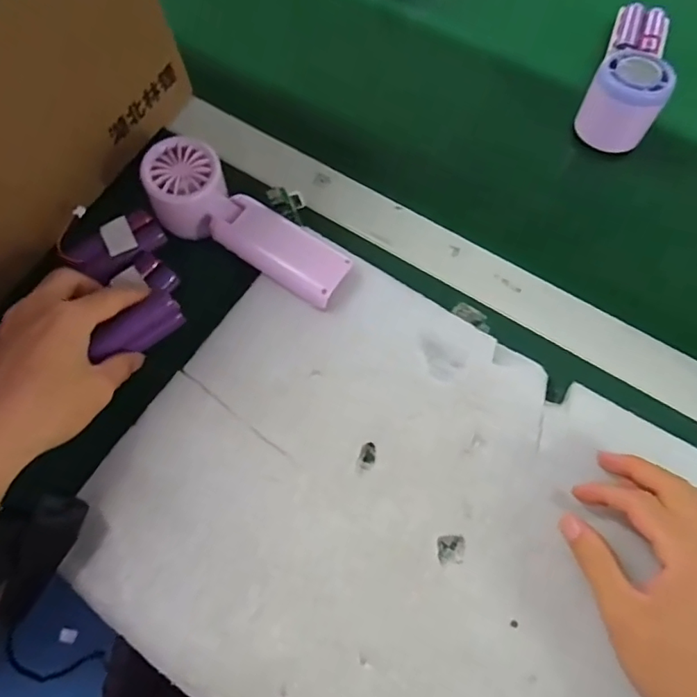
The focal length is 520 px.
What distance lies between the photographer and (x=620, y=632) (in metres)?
0.26

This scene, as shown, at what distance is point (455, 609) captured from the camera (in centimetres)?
30.1

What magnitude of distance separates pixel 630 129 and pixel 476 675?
0.41m

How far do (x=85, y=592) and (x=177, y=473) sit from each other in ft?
0.28

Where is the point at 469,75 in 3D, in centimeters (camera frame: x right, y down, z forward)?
(13.8, -31.0, 58.6)

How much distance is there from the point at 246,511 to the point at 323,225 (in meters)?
0.21

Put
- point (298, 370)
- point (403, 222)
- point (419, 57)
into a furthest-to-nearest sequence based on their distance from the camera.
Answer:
point (419, 57) → point (403, 222) → point (298, 370)

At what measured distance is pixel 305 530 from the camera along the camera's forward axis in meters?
0.32

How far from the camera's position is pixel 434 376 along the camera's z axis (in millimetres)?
352

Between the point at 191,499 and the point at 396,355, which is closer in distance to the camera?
the point at 191,499

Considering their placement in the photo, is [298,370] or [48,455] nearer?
[48,455]

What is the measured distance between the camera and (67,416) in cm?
29.2

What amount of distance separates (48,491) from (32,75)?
0.24 meters

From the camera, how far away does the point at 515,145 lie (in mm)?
609

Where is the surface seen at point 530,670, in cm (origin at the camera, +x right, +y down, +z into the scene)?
(10.1, 17.9, 28.6)

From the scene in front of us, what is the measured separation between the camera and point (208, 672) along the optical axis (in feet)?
0.95

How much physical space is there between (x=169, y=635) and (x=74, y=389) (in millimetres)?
151

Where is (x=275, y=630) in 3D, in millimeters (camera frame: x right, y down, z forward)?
(-42, 162, 297)

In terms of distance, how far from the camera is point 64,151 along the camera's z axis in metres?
0.35

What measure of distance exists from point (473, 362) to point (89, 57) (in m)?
0.32

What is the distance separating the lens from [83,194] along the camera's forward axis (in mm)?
400

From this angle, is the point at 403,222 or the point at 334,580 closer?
the point at 334,580

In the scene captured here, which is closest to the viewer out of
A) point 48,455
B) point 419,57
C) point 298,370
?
point 48,455
